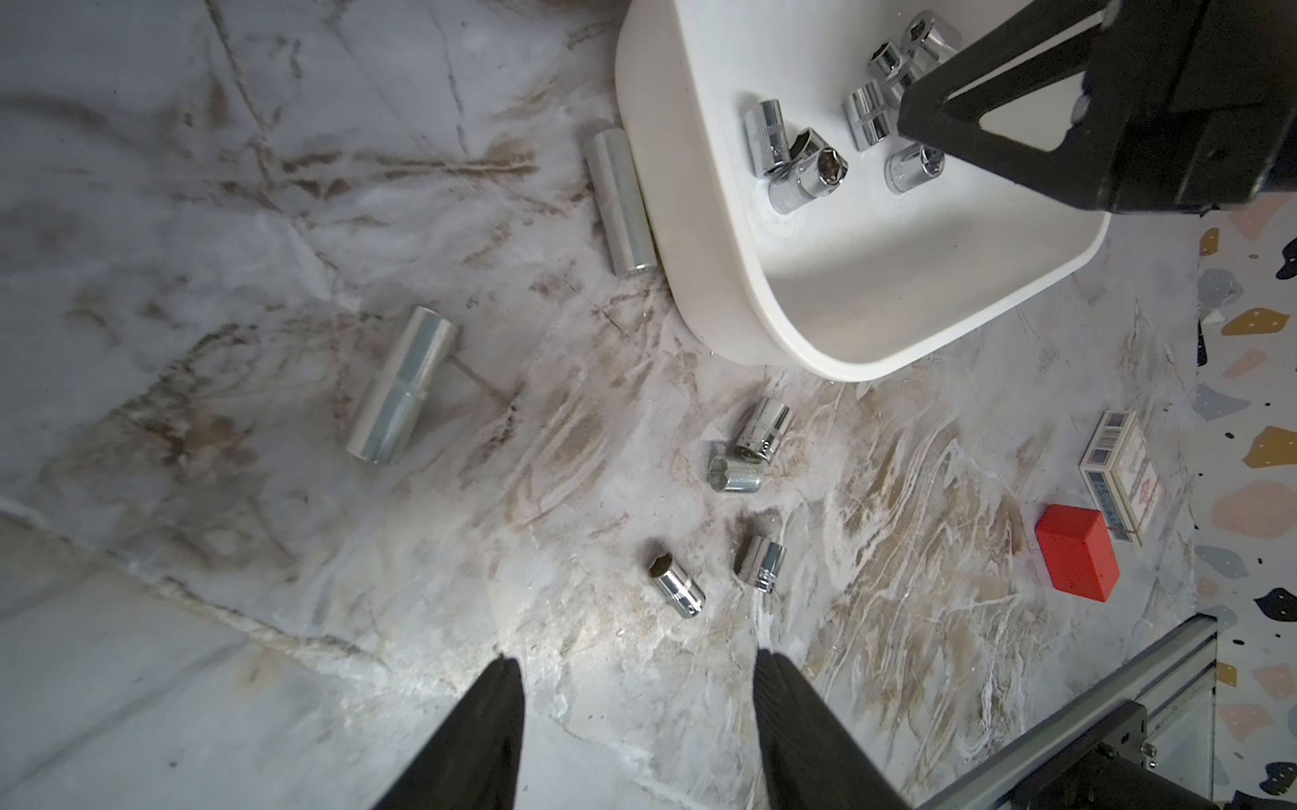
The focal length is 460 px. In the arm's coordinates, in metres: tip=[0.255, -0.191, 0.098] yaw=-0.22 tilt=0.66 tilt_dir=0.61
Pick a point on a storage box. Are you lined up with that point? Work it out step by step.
Storage box: pixel (1119, 474)
Where the gripper would land, going straight down: (535, 563)
Gap right in the image ~ 0.435 m
Gap up in the image ~ 0.011 m
Image right, in the arm's axes = (cos(yaw), sin(yaw)) = (cos(-0.22), sin(-0.22)) = (0.976, -0.218)
Image up, in the arm's axes = (-sin(yaw), cos(yaw)) = (0.218, 0.976)
Move = gap right * image right + gap up * image up = 0.435 * (0.976, -0.218) + 0.011 * (0.218, 0.976) = (0.427, -0.084) m
Target = tip + move = (0.255, -0.191) + (0.427, -0.084) = (0.682, -0.275) m
Distance to move = sqrt(0.427**2 + (-0.084)**2) = 0.435 m
Lined up (within 0.02 m)? 0.435 >= 0.02, so no
